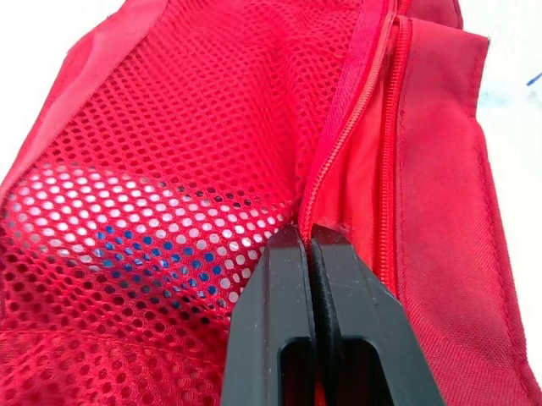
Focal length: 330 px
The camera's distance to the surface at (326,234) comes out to 0.084 m.
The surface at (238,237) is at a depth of 0.095 m.
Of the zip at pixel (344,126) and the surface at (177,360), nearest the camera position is the surface at (177,360).
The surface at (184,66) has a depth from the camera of 0.133 m.
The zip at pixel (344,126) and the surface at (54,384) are 0.104 m apart.
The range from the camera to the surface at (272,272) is 0.069 m.
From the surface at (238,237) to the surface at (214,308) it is 0.021 m.
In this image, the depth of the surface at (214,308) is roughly 0.085 m.
